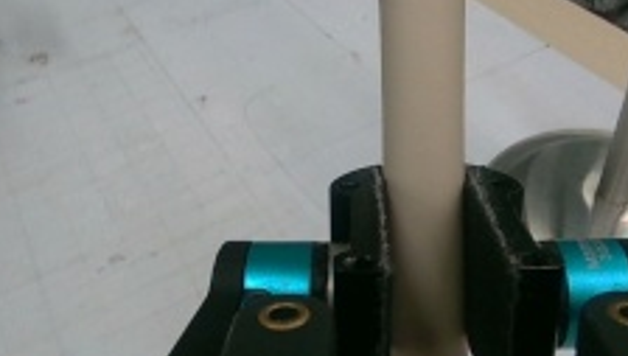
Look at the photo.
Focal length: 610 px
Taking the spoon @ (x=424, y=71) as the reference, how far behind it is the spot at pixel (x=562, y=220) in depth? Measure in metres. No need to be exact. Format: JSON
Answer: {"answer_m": 0.24}
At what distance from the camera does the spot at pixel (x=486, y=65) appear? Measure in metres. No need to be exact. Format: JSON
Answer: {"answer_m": 0.44}
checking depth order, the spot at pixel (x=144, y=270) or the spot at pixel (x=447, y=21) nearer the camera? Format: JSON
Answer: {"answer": "spot at pixel (x=447, y=21)"}
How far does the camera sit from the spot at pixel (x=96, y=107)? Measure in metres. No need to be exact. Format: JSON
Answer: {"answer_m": 0.45}
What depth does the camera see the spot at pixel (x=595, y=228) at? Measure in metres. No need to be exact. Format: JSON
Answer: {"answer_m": 0.31}
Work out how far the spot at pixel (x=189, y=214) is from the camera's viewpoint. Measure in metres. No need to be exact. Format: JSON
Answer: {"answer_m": 0.37}
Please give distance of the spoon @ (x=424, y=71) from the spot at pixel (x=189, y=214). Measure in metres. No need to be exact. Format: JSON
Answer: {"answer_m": 0.30}
